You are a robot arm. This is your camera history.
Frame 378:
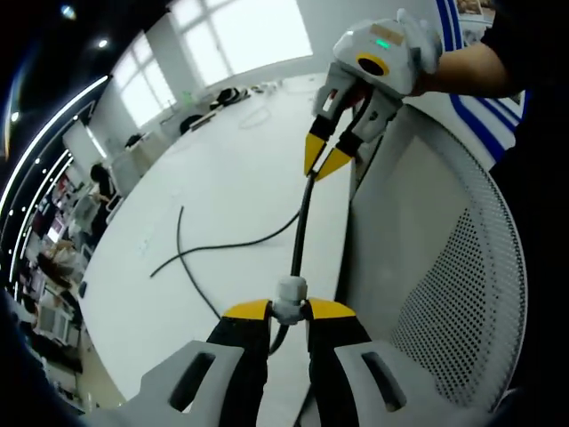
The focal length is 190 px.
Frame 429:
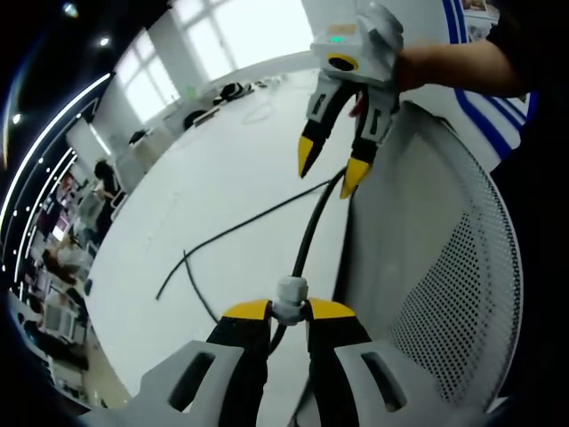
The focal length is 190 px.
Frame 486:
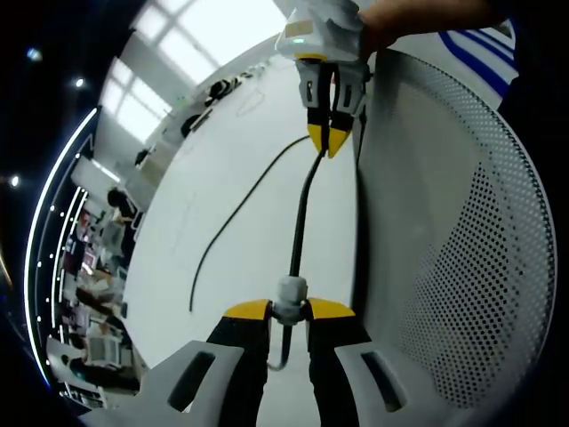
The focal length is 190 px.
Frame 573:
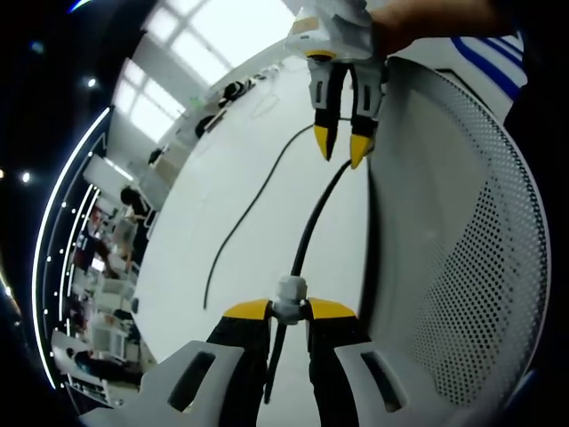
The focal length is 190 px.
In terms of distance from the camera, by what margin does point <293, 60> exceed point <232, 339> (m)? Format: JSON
{"result_m": 1.085}

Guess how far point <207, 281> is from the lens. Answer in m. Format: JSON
{"result_m": 0.457}

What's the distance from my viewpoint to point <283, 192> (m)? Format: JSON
{"result_m": 0.454}

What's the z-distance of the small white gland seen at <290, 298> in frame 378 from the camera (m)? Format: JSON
{"result_m": 0.110}

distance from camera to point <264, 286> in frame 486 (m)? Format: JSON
{"result_m": 0.329}

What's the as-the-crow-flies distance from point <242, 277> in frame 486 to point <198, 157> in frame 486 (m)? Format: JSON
{"result_m": 0.689}

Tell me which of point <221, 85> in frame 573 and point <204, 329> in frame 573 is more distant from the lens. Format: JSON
{"result": "point <221, 85> in frame 573"}

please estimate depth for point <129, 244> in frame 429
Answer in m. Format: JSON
{"result_m": 0.544}

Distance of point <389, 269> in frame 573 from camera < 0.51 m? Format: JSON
{"result": true}

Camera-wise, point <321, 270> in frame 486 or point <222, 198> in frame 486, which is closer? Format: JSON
{"result": "point <321, 270> in frame 486"}

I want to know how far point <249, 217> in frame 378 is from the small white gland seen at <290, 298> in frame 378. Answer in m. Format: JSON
{"result_m": 0.339}

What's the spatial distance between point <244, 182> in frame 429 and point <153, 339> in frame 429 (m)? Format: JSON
{"result_m": 0.494}

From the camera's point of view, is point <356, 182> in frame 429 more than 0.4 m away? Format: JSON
{"result": false}

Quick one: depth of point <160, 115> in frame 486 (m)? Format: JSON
{"result_m": 2.346}

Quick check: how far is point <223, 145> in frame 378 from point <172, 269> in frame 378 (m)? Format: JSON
{"result_m": 0.570}

